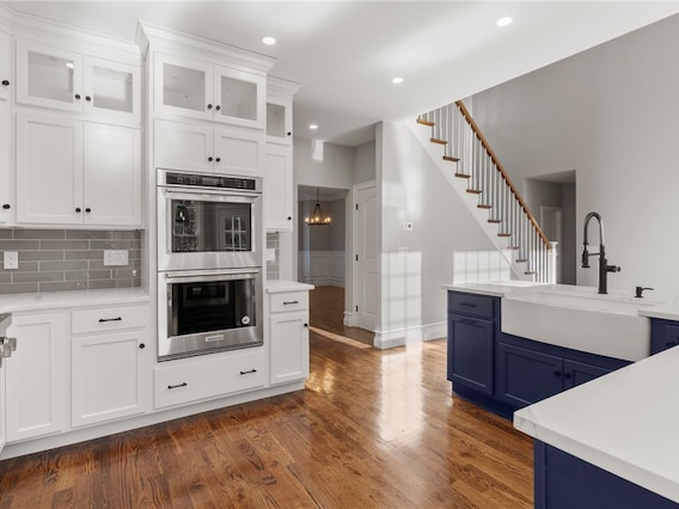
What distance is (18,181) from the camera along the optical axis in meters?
2.35

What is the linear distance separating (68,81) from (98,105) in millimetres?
217

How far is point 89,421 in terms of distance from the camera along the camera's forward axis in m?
2.35

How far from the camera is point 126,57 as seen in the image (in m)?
2.73

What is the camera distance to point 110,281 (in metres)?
2.90

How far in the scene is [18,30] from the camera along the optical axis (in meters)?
2.37

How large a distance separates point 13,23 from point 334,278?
375 inches

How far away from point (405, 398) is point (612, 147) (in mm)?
5305

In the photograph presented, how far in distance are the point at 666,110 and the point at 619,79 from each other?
90 cm

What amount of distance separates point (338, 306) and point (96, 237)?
17.3 ft

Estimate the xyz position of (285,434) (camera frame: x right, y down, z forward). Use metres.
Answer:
(-0.36, 1.19, 2.53)

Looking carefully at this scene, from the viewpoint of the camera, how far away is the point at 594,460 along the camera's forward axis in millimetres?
684

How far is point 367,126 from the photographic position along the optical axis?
4919 mm

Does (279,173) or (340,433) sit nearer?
(340,433)

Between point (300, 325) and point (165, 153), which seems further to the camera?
point (300, 325)

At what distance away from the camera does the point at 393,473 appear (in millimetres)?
2125

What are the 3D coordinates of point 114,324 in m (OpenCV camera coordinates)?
(-1.46, 0.45, 2.43)

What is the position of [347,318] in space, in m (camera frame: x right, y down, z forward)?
(0.11, 0.97, 5.88)

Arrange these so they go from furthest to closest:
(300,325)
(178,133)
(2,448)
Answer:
(300,325)
(178,133)
(2,448)

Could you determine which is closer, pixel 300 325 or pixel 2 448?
pixel 2 448

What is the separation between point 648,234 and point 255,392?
5.67 meters

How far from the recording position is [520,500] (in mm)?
1906

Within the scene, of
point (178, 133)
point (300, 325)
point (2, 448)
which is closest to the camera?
point (2, 448)
